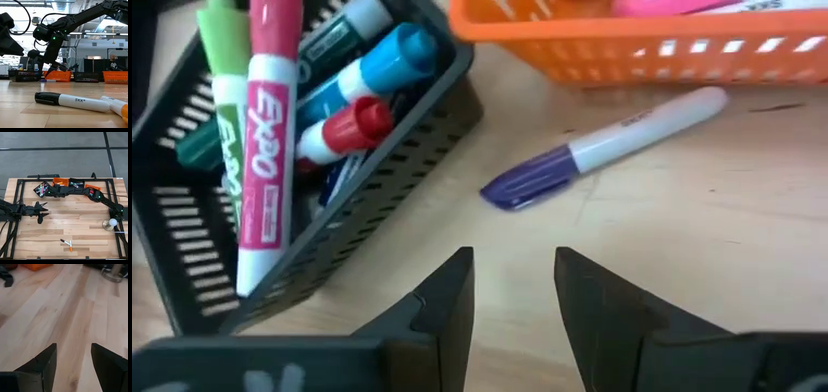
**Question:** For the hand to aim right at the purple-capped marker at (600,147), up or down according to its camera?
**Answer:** up

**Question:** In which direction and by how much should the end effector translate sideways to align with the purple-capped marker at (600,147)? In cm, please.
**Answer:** 3.1 to the right

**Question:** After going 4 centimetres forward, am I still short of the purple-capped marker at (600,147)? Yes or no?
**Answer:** no

